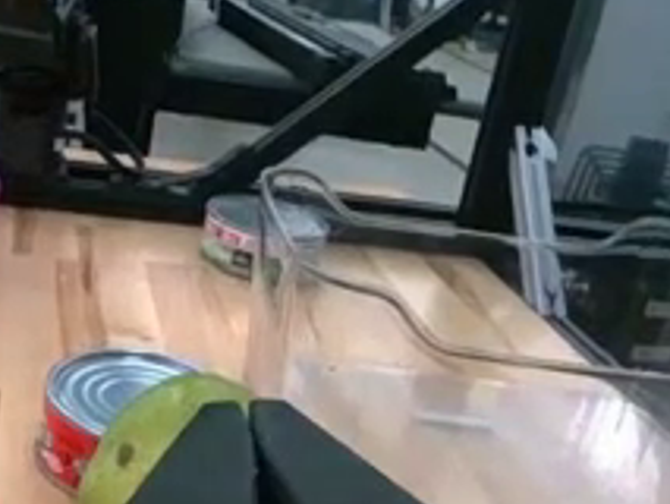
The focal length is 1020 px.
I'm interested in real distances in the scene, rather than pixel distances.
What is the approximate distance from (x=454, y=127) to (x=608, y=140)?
1101 millimetres

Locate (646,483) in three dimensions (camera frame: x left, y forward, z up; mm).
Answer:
(-133, 471, -101)

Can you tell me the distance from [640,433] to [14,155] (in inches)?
18.45

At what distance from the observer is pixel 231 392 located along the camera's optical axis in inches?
14.47

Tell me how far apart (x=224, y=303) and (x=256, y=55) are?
65.5cm

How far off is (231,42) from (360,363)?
89.8 centimetres

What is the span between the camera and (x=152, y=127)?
109.9 cm

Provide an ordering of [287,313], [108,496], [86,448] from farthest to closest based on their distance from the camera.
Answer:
[287,313]
[86,448]
[108,496]

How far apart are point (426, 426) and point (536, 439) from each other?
48 millimetres

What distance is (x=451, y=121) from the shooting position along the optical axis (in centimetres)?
122.0

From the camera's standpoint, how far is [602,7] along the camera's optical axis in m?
2.156

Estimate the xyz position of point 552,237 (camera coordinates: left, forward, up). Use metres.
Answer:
(-0.155, 0.787, 0.010)

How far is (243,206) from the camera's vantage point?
74.4cm

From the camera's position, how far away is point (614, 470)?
0.467 metres

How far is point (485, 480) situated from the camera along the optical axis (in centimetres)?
46.2

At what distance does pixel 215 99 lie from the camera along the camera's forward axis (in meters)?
1.129

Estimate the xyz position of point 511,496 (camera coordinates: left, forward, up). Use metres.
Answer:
(-0.075, 0.466, -0.107)

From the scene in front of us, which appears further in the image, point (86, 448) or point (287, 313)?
point (287, 313)

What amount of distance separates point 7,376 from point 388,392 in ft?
0.615

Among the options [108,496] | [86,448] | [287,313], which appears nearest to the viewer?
[108,496]

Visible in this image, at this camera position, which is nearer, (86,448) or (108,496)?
(108,496)

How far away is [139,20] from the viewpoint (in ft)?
3.452
